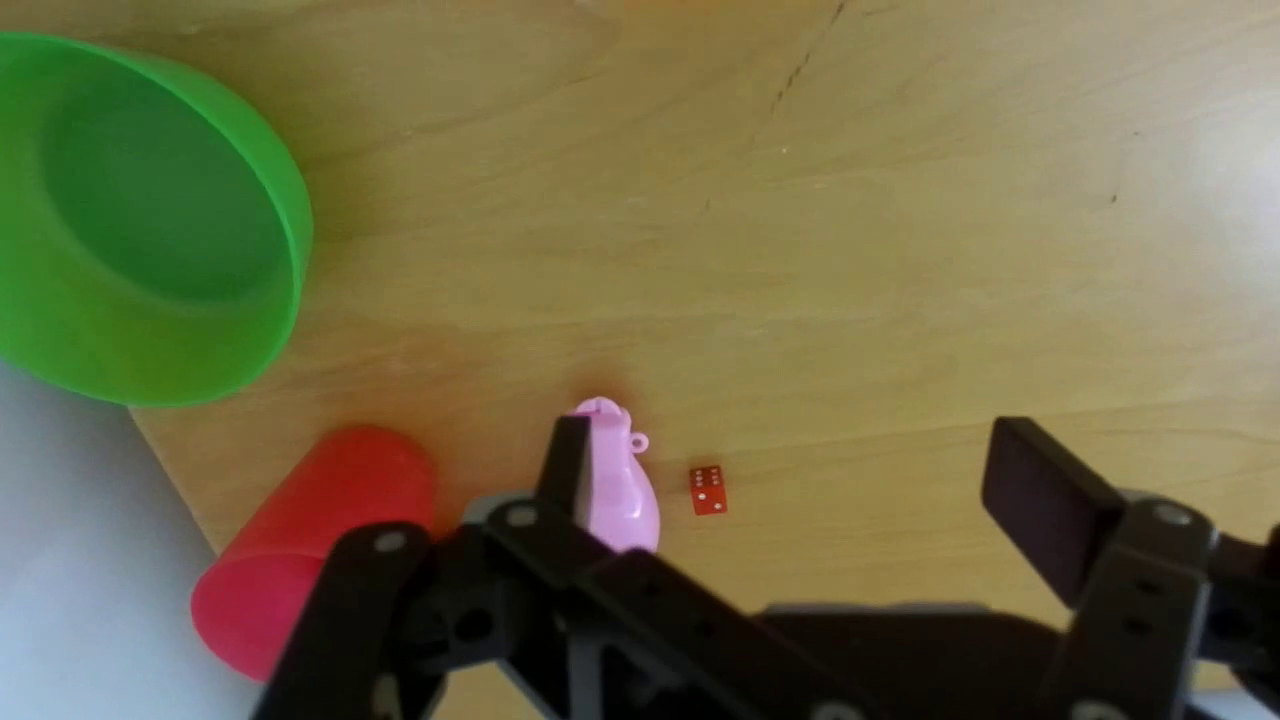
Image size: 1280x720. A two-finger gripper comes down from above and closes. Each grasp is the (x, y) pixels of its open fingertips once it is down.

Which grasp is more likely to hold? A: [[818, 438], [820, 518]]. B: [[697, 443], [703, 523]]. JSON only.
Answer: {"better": "B", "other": "misses"}

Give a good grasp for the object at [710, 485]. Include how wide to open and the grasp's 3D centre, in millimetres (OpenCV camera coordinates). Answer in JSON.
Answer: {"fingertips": [[707, 445], [708, 520]], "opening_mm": 45, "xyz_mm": [29, 56, 336]}

